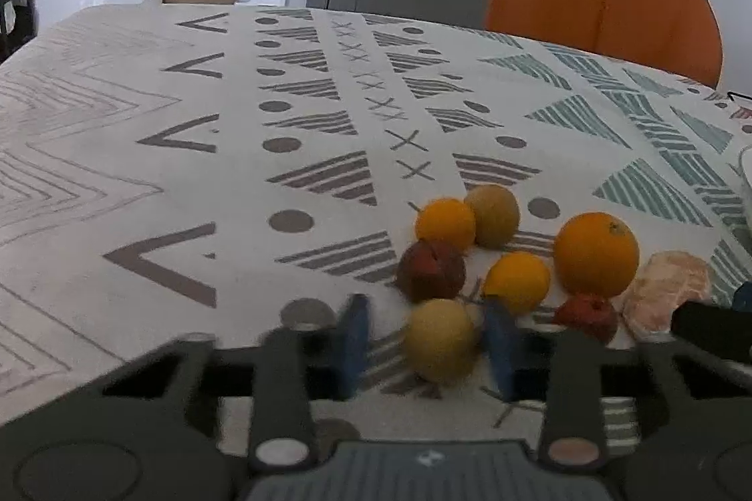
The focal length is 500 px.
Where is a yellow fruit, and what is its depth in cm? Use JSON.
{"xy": [521, 278], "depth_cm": 18.4}
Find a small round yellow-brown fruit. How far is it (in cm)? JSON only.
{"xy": [494, 205], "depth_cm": 21.3}
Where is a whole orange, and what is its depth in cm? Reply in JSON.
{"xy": [595, 248], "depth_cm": 19.4}
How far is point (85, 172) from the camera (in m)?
0.187
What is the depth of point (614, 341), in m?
0.186
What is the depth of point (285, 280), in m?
0.173
